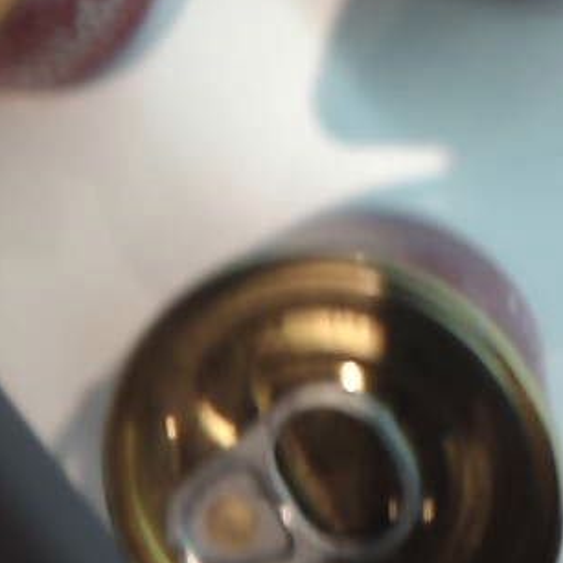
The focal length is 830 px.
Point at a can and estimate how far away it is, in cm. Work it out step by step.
Location: (335, 484)
Edge pixels: (105, 448), (554, 448)
Span in pixels = 554 − 105 = 449 px
True span ≈ 5.3 cm
Depth = focal length × true span ÷ span in pixels = 830 × 5.3 ÷ 449 = 9.8 cm
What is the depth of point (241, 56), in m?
0.127
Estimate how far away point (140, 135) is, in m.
0.132
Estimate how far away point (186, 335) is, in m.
0.098
